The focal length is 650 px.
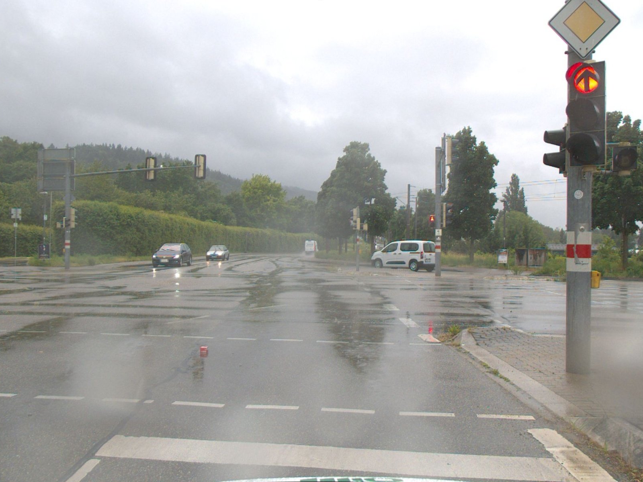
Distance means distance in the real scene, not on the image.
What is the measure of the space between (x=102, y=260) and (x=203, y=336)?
1364 inches

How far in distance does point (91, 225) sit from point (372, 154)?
22.6m

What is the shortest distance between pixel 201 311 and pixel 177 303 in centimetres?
183

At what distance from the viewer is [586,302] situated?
1729 centimetres

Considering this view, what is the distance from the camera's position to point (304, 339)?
1038 cm

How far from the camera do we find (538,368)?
772 centimetres

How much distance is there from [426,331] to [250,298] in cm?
721

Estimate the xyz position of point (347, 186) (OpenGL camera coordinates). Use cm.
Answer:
(222, 438, -5514)

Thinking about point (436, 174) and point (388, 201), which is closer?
point (436, 174)

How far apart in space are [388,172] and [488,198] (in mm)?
11796

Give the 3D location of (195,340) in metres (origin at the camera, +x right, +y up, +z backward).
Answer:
(-1.93, -1.45, -9.93)

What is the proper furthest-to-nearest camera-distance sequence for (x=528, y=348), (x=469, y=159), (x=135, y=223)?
(x=135, y=223) → (x=469, y=159) → (x=528, y=348)

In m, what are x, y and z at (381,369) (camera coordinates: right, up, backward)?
(0.73, -1.49, -7.93)

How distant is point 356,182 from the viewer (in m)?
52.8

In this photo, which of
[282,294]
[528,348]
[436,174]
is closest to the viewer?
[528,348]

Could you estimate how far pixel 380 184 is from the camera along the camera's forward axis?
178 ft

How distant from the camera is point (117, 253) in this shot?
50.3 meters

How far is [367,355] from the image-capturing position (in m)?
8.72

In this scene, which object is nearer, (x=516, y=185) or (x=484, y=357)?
(x=516, y=185)

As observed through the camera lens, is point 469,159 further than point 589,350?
Yes

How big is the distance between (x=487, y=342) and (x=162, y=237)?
52856 mm

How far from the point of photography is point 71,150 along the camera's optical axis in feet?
126

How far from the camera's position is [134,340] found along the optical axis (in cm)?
989
